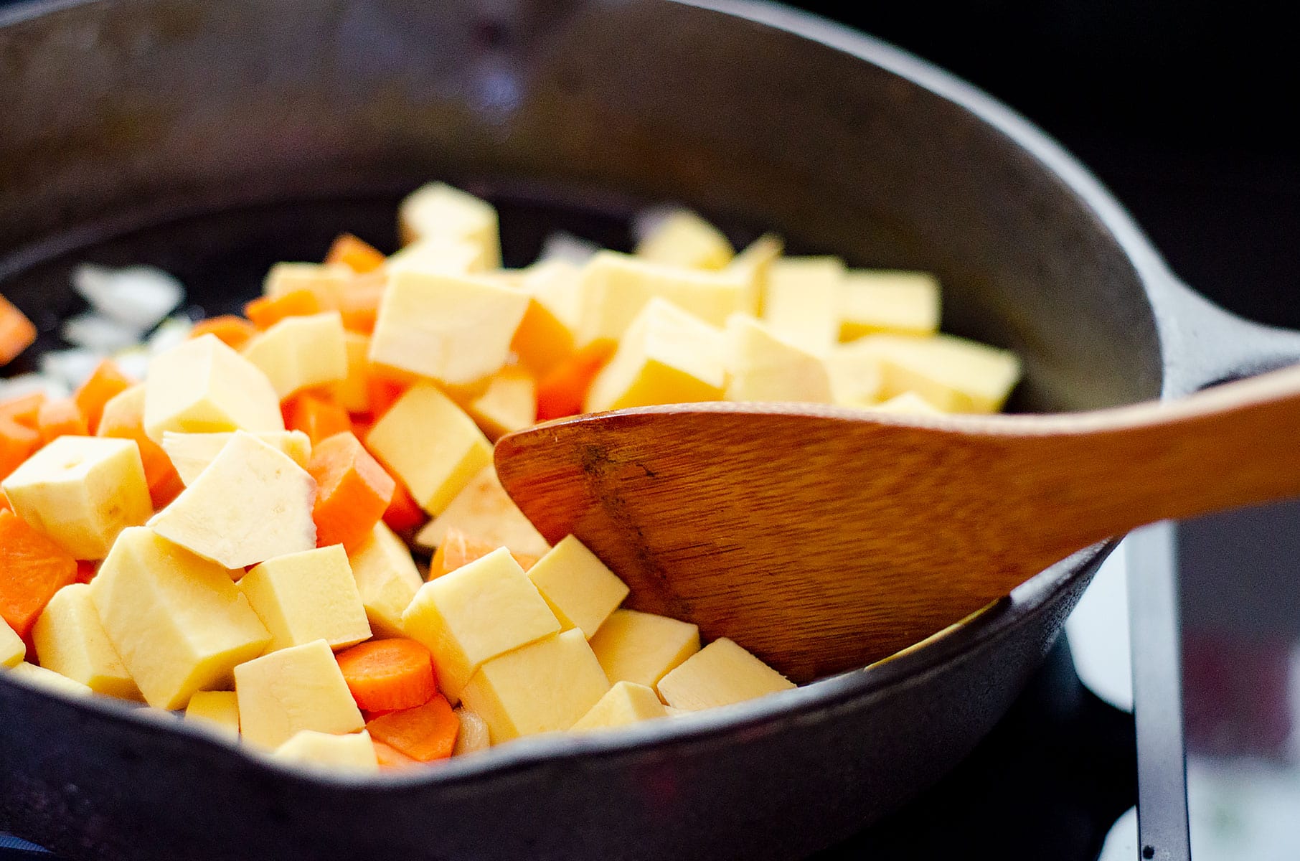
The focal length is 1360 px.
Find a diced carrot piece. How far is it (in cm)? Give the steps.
Location: (151, 451)
Endpoints: (115, 398), (173, 499)
Apparent span = √((173 - 115)² + (499 - 398)²) = 116 px
Actual span ≈ 1.6 cm
Distance from the camera = focal length × actual span / apparent span = 1360 × 1.6 / 116 = 18.8 cm
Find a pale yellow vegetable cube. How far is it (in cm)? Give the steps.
Location: (173, 618)
Endpoints: (113, 544), (229, 683)
Apparent span = √((229 - 113)² + (683 - 544)²) = 181 px
Actual span ≈ 2.1 cm
Distance from the camera = focal length × actual span / apparent span = 1360 × 2.1 / 181 = 15.8 cm
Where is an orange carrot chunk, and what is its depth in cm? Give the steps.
Location: (347, 491)
Endpoints: (345, 432), (350, 547)
Apparent span = √((350 - 345)² + (547 - 432)²) = 115 px
Actual span ≈ 1.5 cm
Distance from the camera = focal length × actual span / apparent span = 1360 × 1.5 / 115 = 17.7 cm
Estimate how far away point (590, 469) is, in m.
0.170
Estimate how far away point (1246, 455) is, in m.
0.132
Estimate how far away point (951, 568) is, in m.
0.154
